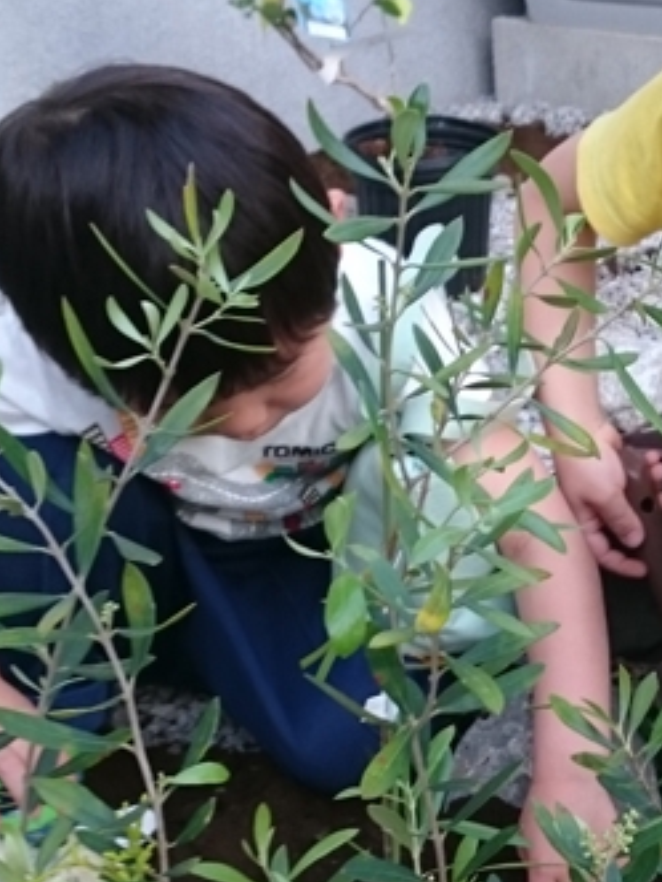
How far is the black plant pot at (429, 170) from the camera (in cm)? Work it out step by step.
Edge pixels: (449, 116), (449, 295)
Actual size ≈ 30.1 cm
Apparent size = 295 − 116 = 179 px
Focal length ≈ 1680 px
Distance from the camera = focal length × actual size / apparent size = 1680 × 30.1 / 179 = 282.5 cm
